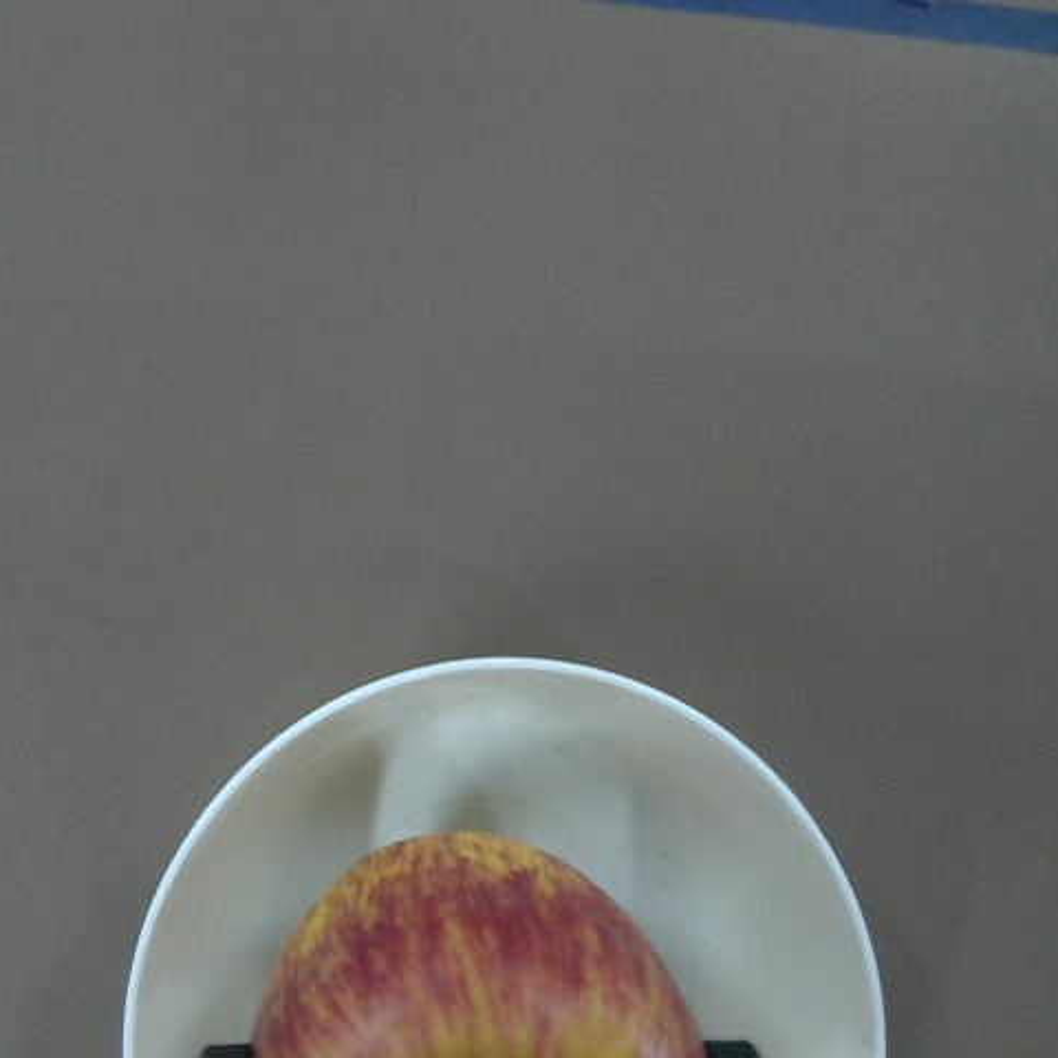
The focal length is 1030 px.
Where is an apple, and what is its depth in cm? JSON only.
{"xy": [455, 946], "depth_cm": 13.7}
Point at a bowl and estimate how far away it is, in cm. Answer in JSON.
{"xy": [583, 761], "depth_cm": 19.7}
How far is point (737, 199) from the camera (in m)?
0.219
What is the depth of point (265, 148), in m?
0.221
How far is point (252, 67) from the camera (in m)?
0.222
